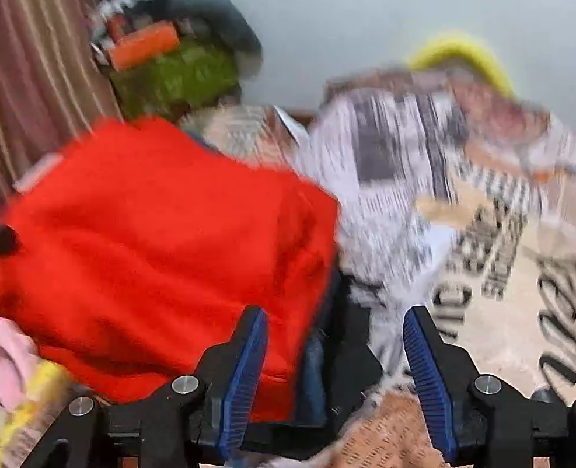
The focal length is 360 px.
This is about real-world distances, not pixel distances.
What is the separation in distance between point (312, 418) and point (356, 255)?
0.254 metres

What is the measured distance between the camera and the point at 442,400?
0.234 feet

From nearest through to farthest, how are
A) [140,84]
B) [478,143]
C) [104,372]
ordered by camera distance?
[104,372] < [478,143] < [140,84]

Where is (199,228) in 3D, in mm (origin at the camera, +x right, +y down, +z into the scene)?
(-62, -4, 249)

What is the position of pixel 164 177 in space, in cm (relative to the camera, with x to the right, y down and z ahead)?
(-9.7, -4.4, 26.9)

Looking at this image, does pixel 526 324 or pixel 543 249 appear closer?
pixel 526 324

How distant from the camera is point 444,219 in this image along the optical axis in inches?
16.26

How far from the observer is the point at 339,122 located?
1.746ft

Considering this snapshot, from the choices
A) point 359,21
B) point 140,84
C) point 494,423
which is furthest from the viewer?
point 140,84

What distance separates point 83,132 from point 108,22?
527 mm

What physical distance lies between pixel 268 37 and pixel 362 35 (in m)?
0.447

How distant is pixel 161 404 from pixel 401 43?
1.399m

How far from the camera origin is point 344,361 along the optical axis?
0.318m

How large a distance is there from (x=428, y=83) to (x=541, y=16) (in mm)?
770

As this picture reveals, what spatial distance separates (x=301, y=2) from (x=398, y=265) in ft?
4.220

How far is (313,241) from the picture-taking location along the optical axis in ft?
0.901

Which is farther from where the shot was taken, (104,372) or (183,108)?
(183,108)

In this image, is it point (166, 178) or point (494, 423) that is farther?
point (166, 178)

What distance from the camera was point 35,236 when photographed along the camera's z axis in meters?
0.208

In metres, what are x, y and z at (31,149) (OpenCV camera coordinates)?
(-1.187, -0.372, 1.303)

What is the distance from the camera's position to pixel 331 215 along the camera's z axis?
0.312 meters

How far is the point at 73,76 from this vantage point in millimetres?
1348

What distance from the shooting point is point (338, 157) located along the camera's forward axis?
19.79 inches
